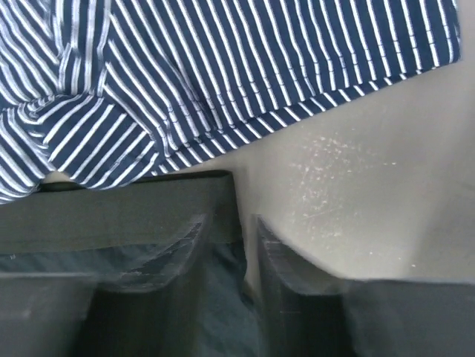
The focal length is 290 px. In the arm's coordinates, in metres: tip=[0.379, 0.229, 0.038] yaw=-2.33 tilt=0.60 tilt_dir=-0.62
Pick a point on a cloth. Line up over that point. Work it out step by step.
Cloth: pixel (121, 91)
Spot straight below the gripper: (233, 206)
Error right in the image ~ -0.054 m
Error up in the image ~ 0.064 m
Image right, in the arm's axes = (cos(yaw), sin(yaw)) = (cos(-2.33), sin(-2.33)) = (-0.688, -0.725)
Image up, in the arm's axes = (-sin(yaw), cos(yaw)) = (0.725, -0.688)
Move = error right * image right + error up * image up = -0.054 * (-0.688, -0.725) + 0.064 * (0.725, -0.688) = (0.084, -0.005) m
Target = tip + move = (0.379, 0.229) + (0.084, -0.005) = (0.463, 0.224) m
Length of the move = sqrt(0.084**2 + (-0.005)**2) = 0.084 m
Already lined up (within 0.02 m)? 0.084 >= 0.02, so no
